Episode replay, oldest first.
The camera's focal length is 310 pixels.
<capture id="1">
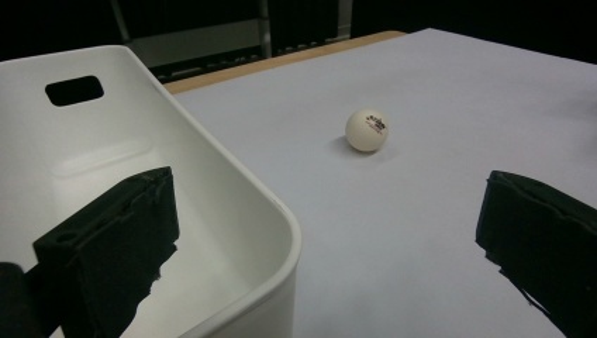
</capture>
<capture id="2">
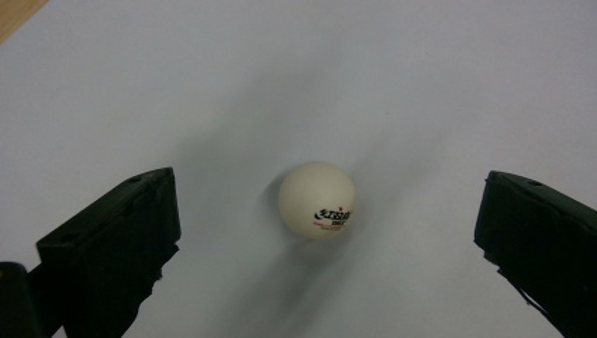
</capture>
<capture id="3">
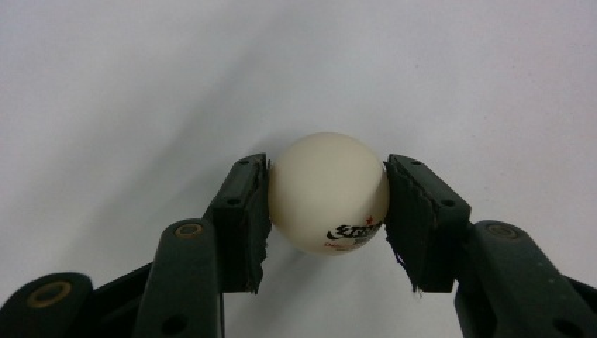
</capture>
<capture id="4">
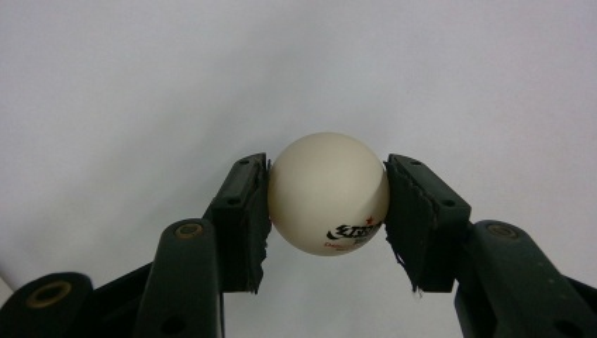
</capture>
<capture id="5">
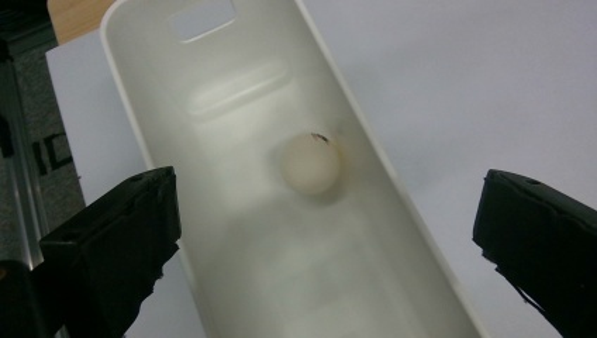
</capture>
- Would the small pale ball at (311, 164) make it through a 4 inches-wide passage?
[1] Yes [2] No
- [1] Yes
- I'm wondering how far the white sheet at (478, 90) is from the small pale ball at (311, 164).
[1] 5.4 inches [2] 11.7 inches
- [1] 5.4 inches
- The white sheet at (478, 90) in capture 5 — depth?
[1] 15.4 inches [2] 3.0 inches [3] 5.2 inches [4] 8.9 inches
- [4] 8.9 inches
